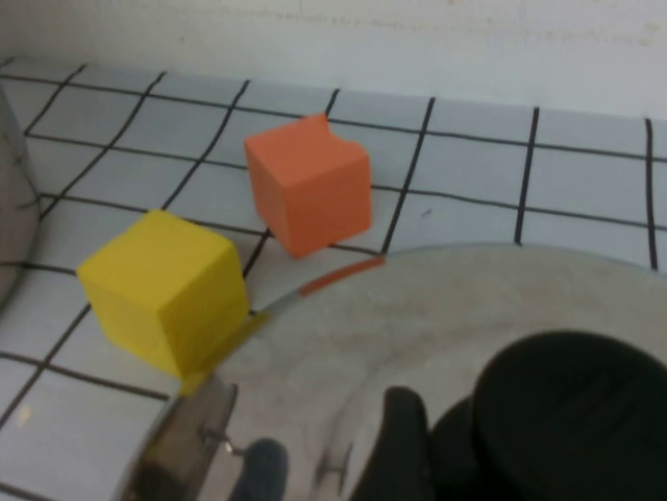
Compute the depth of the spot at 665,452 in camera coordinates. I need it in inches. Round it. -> 3 inches
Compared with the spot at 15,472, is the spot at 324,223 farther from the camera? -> yes
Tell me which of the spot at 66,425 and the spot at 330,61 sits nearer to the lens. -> the spot at 66,425
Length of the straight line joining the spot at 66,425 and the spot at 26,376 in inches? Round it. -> 1 inch
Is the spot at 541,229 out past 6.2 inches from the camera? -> yes
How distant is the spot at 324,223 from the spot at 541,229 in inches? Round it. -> 3 inches
